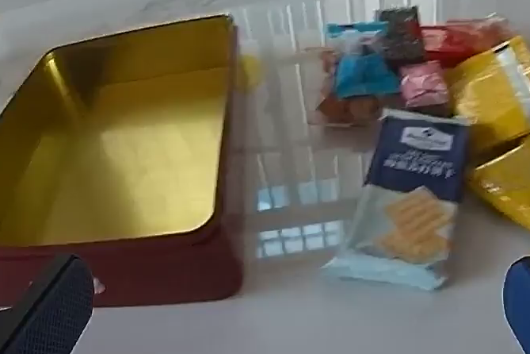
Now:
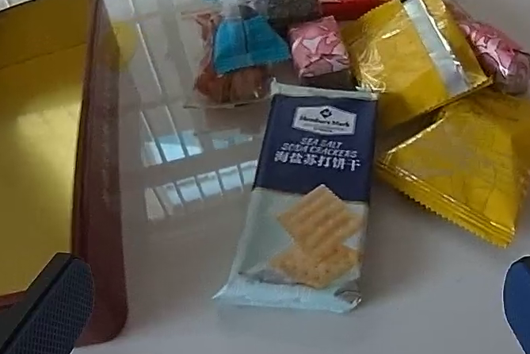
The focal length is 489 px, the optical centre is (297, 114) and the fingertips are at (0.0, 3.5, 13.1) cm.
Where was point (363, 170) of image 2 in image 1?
[456, 178]
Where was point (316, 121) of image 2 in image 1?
[420, 138]
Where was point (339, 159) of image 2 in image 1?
[437, 168]
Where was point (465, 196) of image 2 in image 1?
out of view
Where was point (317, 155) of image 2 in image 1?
[419, 163]
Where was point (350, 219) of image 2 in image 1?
[443, 214]
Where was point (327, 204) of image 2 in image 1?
[425, 201]
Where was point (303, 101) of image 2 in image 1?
[410, 123]
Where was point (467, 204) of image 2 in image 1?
out of view
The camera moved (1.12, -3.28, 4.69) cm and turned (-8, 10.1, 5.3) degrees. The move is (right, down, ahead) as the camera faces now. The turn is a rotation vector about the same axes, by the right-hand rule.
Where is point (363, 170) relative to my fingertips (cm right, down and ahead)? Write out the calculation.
Same point in image 1: (456, 178)
Lens distortion: small
With the camera's turn undone = (456, 178) rotated by (8, -10.1, -5.3) degrees = (366, 98)
Disparity in y = 98 - 170 = -72 px
Pixels from centre = 98 - 114 = -16 px
Depth = (focal length × move down - pixels from centre × move ahead) / disparity = (489 × (-3.28) - (-16) × 4.69) / (-72) = (-1603.92 - (-75.04)) / (-72) = -1528.88 / (-72) = 21.2 cm
Right of the camera = (x - centre x) × depth / focal length = (363 - 297) × 21.2 / 489 = 2.9 cm
Down from the camera = (y - centre y) × depth / focal length = (170 - 114) × 21.2 / 489 = 2.4 cm
From the fingertips = (right, down, depth) - fingertips = (2.9, 2.4, 21.2) - (0.0, 3.5, 13.1) = (2.9, -1.1, 8.1) cm
Would closing now pinch that exact spot? no
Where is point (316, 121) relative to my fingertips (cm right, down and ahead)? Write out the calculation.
Same point in image 1: (420, 138)
Lens distortion: small
With the camera's turn undone = (420, 138) rotated by (8, -10.1, -5.3) degrees = (330, 63)
Disparity in y = 63 - 121 = -58 px
Pixels from centre = 63 - 114 = -51 px
Depth = (focal length × move down - pixels from centre × move ahead) / disparity = (489 × (-3.28) - (-51) × 4.69) / (-58) = (-1603.92 - (-239.19)) / (-58) = -1364.73 / (-58) = 23.5 cm
Right of the camera = (x - centre x) × depth / focal length = (316 - 297) × 23.5 / 489 = 0.9 cm
Down from the camera = (y - centre y) × depth / focal length = (121 - 114) × 23.5 / 489 = 0.3 cm
From the fingertips = (right, down, depth) - fingertips = (0.9, 0.3, 23.5) - (0.0, 3.5, 13.1) = (0.9, -3.2, 10.4) cm
Would closing now pinch that exact spot? no
